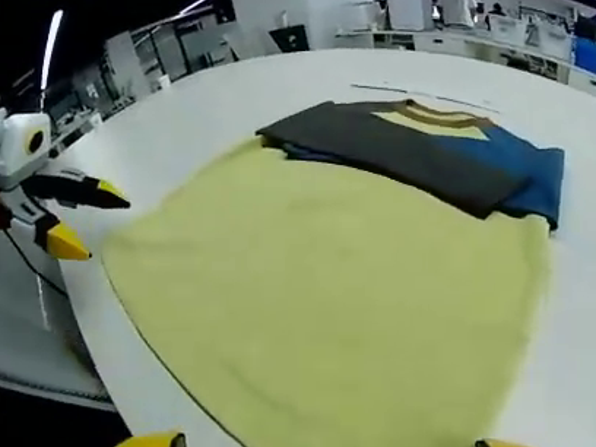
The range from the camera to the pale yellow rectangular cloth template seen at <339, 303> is 171 mm.
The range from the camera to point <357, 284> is 180 mm.
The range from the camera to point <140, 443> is 76 mm.
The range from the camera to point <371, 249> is 200 mm.
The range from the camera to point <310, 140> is 345 mm.
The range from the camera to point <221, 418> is 129 mm.
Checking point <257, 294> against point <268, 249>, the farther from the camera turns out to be point <268, 249>.
